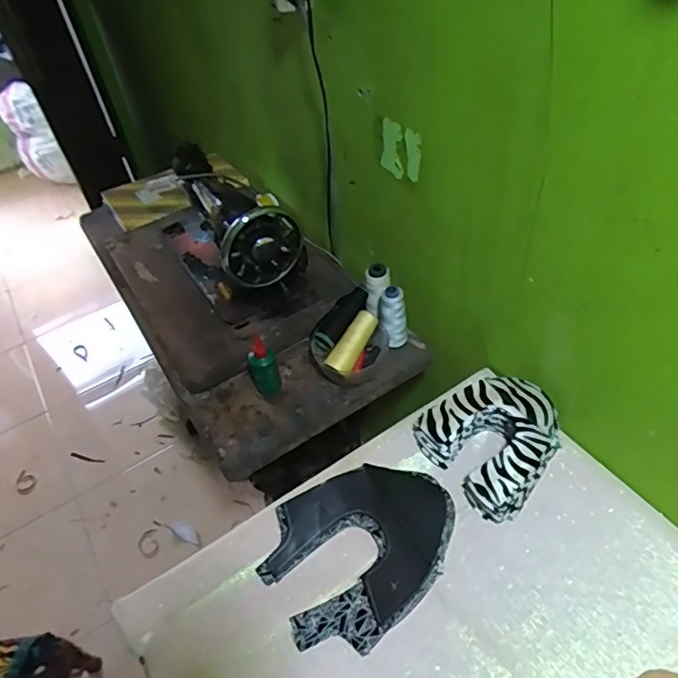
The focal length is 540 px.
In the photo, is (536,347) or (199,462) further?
(199,462)

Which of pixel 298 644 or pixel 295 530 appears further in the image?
pixel 295 530

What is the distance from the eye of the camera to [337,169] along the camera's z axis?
0.960 meters

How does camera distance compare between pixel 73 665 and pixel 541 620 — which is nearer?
pixel 541 620

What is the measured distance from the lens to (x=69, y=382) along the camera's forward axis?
2.044m

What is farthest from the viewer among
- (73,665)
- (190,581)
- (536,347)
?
(73,665)

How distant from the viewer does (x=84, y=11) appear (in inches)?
53.77

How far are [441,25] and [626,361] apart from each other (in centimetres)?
43.2

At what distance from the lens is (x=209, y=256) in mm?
1146

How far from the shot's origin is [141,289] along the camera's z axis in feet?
3.360

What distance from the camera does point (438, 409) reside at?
0.749 meters

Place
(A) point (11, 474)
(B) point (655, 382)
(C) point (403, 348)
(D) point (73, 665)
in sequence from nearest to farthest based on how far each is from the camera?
(B) point (655, 382) → (C) point (403, 348) → (D) point (73, 665) → (A) point (11, 474)

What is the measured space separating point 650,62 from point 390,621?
0.598 m

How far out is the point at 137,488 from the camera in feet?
5.217

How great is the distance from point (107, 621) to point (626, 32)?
1554 mm

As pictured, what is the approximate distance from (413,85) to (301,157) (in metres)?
0.535

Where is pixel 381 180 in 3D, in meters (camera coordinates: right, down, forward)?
(0.071, -0.266, 0.908)

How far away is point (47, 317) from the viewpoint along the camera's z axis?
83.48 inches

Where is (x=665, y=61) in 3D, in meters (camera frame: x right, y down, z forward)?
(0.257, -0.219, 0.427)

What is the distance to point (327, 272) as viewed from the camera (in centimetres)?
104.1

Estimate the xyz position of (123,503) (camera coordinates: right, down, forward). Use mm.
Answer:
(-625, 475, 1566)

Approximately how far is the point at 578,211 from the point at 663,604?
44.6 centimetres

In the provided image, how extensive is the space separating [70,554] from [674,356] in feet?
4.946
